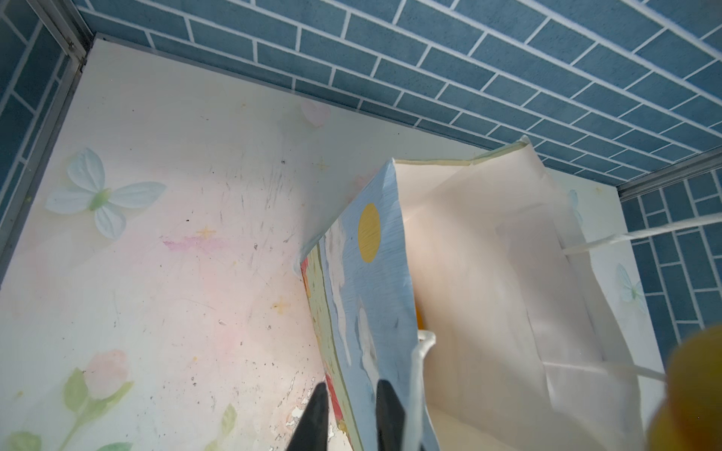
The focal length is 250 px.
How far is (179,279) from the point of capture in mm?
324

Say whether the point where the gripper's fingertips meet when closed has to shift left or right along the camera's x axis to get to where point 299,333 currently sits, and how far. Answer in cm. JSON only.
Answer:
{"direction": "left", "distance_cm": 7.0}

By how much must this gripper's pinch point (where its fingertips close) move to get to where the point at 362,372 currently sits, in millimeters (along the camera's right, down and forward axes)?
(8, 24, 67)

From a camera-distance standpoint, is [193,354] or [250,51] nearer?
[193,354]

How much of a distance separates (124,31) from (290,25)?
0.846 feet

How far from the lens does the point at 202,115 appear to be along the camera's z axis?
0.39m

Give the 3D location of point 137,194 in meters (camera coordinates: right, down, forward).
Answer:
(-0.283, -0.065, 0.335)

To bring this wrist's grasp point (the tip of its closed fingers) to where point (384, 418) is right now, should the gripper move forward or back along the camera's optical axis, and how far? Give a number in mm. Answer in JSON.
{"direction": "back", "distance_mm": 21}

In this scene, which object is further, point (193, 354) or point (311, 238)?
point (311, 238)

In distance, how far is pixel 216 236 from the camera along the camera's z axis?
0.35m

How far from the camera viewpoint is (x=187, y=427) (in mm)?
291

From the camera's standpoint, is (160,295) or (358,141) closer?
(160,295)

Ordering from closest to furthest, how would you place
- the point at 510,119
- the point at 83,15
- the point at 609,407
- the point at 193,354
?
the point at 609,407 < the point at 193,354 < the point at 83,15 < the point at 510,119

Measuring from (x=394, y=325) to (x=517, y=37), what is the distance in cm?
45.1

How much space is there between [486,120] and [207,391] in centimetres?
62.1

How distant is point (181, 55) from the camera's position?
415 millimetres

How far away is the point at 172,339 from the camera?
30.7cm

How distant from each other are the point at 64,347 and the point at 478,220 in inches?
17.40

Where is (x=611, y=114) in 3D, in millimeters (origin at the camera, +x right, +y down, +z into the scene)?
(481, -228, 470)

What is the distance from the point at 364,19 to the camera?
353 mm

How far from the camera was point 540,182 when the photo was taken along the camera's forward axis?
16.1 cm

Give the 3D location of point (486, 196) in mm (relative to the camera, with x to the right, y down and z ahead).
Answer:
(100, -34, 188)

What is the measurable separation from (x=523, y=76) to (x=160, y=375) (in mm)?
651

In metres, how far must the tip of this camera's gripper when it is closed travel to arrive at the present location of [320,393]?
0.01

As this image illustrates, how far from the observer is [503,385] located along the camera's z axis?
0.21 meters

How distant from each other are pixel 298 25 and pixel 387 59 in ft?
0.46

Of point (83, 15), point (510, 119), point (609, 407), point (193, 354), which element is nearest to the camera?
point (609, 407)
